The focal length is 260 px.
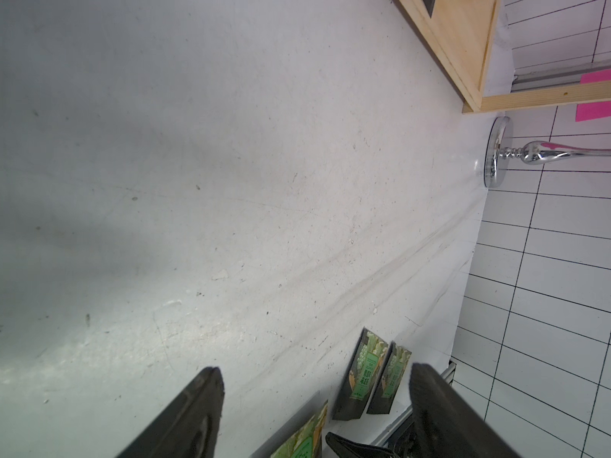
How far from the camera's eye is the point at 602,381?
50.8 centimetres

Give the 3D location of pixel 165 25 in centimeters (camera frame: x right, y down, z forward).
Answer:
(-5.9, -8.0, 11.0)

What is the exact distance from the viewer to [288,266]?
7.34 inches

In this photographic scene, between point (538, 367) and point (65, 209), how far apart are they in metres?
0.835

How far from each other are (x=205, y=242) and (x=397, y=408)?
0.435 metres

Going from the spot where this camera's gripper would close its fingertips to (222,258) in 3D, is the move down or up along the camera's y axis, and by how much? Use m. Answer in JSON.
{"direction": "up", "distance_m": 0.035}

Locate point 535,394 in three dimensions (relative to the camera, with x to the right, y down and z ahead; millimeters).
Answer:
(520, 350, 569)

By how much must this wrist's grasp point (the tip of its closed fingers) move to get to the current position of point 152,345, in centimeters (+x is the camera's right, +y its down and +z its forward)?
(-7.8, 0.3, 3.3)

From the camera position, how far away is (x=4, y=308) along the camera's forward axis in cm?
9.1

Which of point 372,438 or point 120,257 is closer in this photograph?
point 120,257

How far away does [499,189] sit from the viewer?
0.663m

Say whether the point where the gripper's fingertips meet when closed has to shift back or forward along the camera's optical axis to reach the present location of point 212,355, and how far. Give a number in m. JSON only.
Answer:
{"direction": "forward", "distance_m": 0.059}

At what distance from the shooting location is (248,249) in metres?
0.159

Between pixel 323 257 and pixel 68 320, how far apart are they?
0.155m

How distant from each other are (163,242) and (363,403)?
0.303m

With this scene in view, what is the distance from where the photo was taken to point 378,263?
28.4cm

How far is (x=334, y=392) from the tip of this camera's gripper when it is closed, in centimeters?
20.4

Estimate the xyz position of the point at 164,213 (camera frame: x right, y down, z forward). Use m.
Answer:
(-0.066, -0.007, 0.122)

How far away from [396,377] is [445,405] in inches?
13.58

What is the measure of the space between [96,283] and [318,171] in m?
0.142

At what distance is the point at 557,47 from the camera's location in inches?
20.96

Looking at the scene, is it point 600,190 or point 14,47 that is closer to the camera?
point 14,47

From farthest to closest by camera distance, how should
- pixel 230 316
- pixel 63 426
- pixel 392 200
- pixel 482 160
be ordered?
pixel 482 160
pixel 392 200
pixel 230 316
pixel 63 426

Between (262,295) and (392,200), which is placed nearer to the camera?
(262,295)

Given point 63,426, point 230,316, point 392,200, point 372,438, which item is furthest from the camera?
point 372,438

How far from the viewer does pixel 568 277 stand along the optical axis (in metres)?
0.556

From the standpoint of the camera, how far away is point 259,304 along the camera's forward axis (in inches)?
6.80
